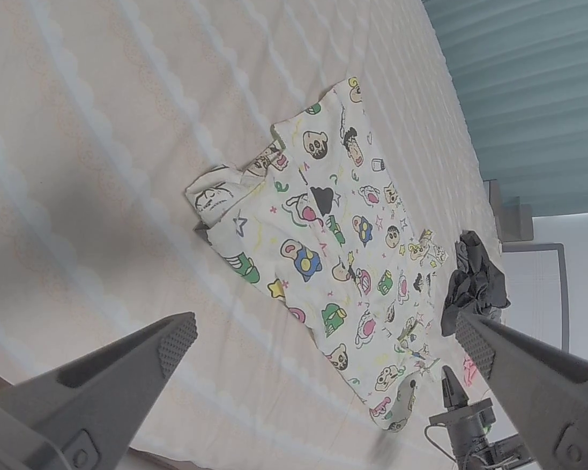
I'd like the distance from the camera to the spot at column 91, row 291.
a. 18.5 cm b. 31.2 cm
a.
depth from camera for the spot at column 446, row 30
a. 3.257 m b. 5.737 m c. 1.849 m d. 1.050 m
d.
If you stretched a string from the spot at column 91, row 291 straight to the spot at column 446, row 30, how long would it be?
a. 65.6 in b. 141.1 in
a.
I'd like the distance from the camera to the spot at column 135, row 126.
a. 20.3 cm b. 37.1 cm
a.
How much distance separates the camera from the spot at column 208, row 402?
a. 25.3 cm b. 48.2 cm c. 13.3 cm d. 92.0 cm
a.
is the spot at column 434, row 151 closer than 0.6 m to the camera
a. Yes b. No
b.
